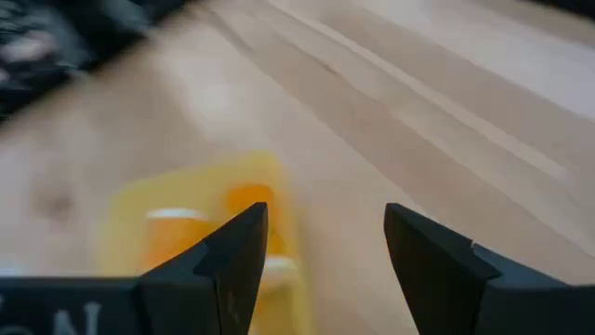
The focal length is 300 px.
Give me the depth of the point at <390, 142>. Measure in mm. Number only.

261

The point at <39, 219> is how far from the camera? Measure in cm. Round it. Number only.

30

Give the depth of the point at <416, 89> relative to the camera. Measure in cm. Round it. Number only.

28

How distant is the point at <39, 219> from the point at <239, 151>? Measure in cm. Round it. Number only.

21

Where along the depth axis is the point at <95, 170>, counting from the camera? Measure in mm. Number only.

315

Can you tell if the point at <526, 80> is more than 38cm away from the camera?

No

